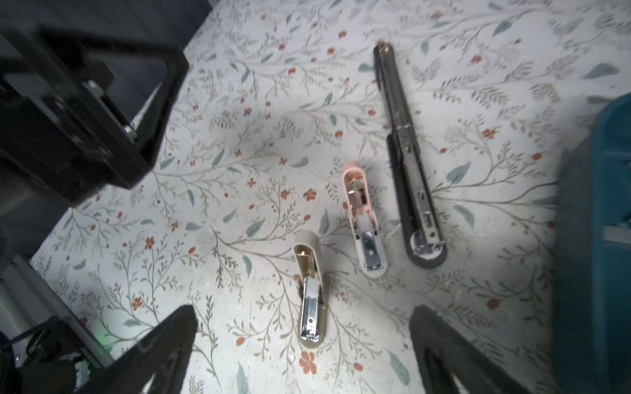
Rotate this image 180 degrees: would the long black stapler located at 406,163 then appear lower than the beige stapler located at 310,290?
yes
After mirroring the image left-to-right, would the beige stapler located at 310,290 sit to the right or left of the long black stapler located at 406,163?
right
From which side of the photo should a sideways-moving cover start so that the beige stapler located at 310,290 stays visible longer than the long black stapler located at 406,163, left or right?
right
